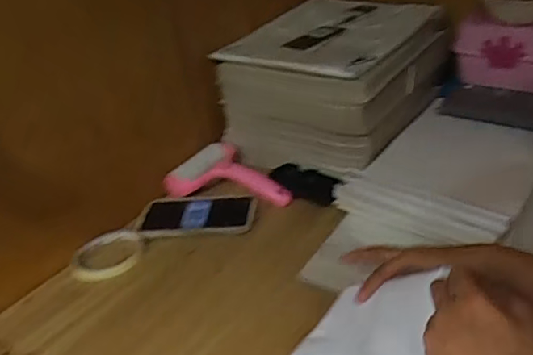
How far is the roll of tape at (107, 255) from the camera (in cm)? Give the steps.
Edges: (70, 272), (143, 240)
Real span: about 10.3 cm
Apparent span = sqrt((143 - 70)^2 + (272 - 240)^2) = 80 px
Focal length: about 500 px
Depth = focal length * real span / apparent span = 500 * 10.3 / 80 = 64.4 cm
